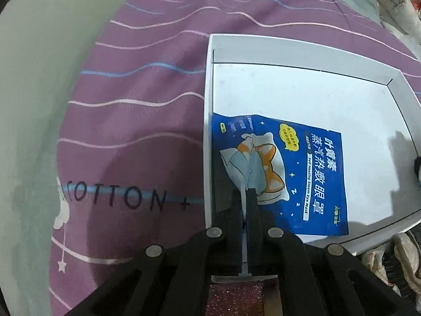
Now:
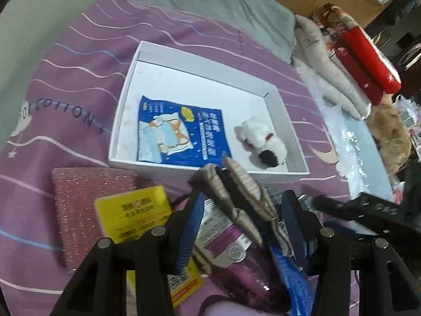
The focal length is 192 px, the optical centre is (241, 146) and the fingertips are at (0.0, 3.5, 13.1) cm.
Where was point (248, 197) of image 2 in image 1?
[407, 276]
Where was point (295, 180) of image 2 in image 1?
out of view
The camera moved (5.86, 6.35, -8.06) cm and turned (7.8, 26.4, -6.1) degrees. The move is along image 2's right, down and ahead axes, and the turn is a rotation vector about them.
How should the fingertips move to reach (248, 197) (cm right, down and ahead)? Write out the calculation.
Match in image 1: (407, 276)
Lens distortion: too large to triangulate
Estimated depth ≈ 17.4 cm
Right of the camera = (x - centre x) * depth / focal length = (248 - 241) * 17.4 / 192 = 0.6 cm
Down from the camera = (y - centre y) * depth / focal length = (197 - 146) * 17.4 / 192 = 4.6 cm
From the fingertips = (right, down, depth) - fingertips = (0.6, 4.6, 17.4) - (0.0, 3.5, 13.1) = (0.6, 1.1, 4.3) cm
Is that point where the fingertips would close? no
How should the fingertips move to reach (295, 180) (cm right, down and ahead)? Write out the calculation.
Match in image 1: out of view, so can't triangulate
Estimated depth ≈ 28.5 cm
Right of the camera ≈ 8.4 cm
Down from the camera ≈ 5.2 cm
From the fingertips = (right, down, depth) - fingertips = (8.4, 5.2, 28.5) - (0.0, 3.5, 13.1) = (8.4, 1.7, 15.4) cm
Is that point where the fingertips would close? no
